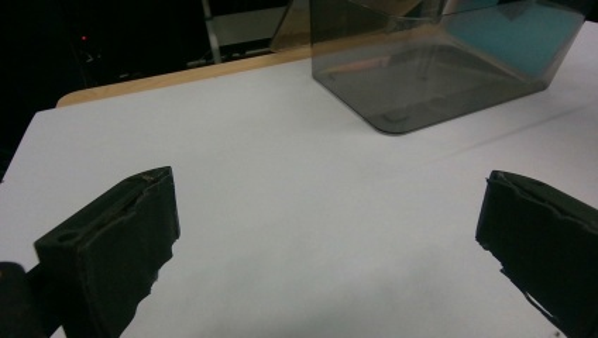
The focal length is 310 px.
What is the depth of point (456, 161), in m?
0.24
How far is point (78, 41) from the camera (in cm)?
149.0
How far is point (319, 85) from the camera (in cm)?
35.9
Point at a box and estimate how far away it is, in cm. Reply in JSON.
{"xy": [437, 64], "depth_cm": 24.1}
